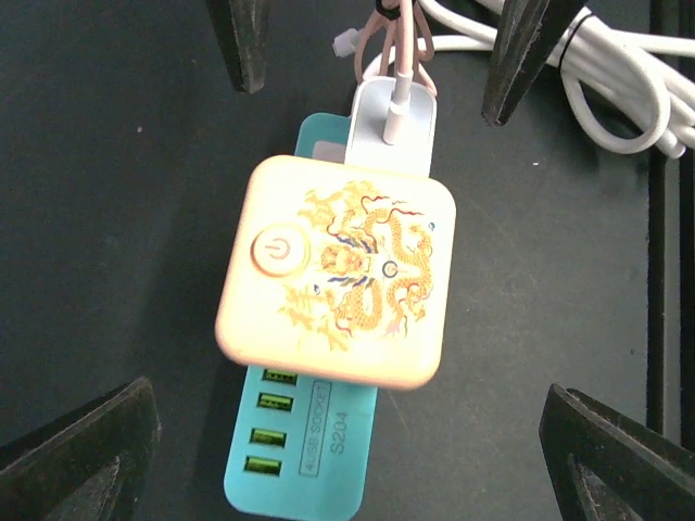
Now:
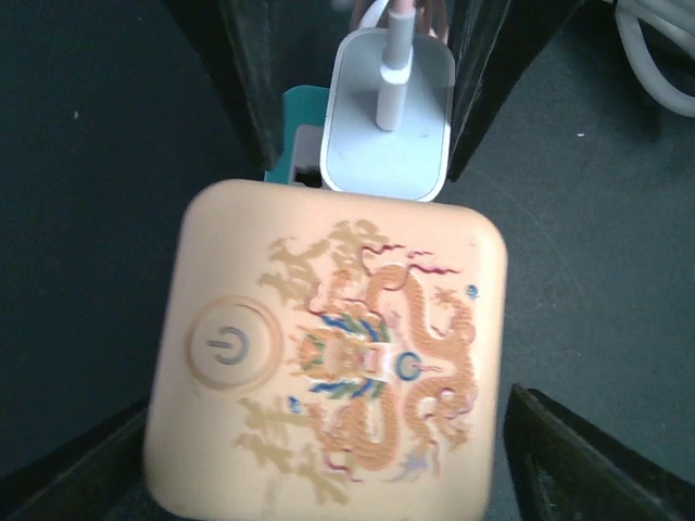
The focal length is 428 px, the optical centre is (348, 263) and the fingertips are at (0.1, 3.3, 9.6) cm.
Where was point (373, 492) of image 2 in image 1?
[365, 345]
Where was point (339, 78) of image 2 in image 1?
[359, 109]
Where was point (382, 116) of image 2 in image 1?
[388, 135]
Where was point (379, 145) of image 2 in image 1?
[384, 152]
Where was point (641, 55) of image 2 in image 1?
[580, 105]
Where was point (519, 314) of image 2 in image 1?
[485, 299]
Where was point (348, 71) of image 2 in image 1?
[365, 105]
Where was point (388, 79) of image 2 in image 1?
[394, 111]
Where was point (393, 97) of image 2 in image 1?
[397, 123]
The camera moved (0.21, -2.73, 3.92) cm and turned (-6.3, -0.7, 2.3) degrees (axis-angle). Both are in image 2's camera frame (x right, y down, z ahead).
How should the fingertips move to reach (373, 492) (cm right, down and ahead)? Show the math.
Same point in image 1: (365, 345)
Lens distortion: small
Corrected for the turn = (365, 345) rotated by (6.3, 0.7, -2.3) degrees = (372, 296)
Shift in y = 296 - 492 = -196 px
Pixels from centre = 296 - 263 = 33 px
Depth = (focal length × move down - pixels from centre × move ahead) / shift = (428 × (-2.73) - 33 × 3.92) / (-196) = (-1168.44 - 129.36) / (-196) = -1297.8 / (-196) = 6.6 cm
Right of the camera = (x - centre x) × depth / focal length = (373 - 348) × 6.6 / 428 = 0.4 cm
Down from the camera = (y - centre y) × depth / focal length = (492 - 263) × 6.6 / 428 = 3.5 cm
Offset = (right, down, depth) - fingertips = (0.4, 3.5, 6.6) - (0.1, 3.3, 9.6) = (0.3, 0.2, -3.0) cm
Is that point where the fingertips would close? maybe
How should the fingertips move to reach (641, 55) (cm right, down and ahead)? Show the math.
Same point in image 1: (580, 105)
Lens distortion: small
Corrected for the turn = (580, 105) rotated by (6.3, 0.7, -2.3) degrees = (591, 38)
Shift in x = 591 - 641 = -50 px
Pixels from centre = 591 - 348 = 243 px
Depth = (focal length × move right - pixels from centre × move ahead) / shift = (428 × 0.21 - 243 × 3.92) / (-50) = (89.88 - 952.56) / (-50) = -862.68 / (-50) = 17.3 cm
Right of the camera ≈ 12.0 cm
Down from the camera ≈ -8.5 cm
Offset = (right, down, depth) - fingertips = (12.0, -8.5, 17.3) - (0.1, 3.3, 9.6) = (11.9, -11.8, 7.7) cm
Is that point where the fingertips would close? no
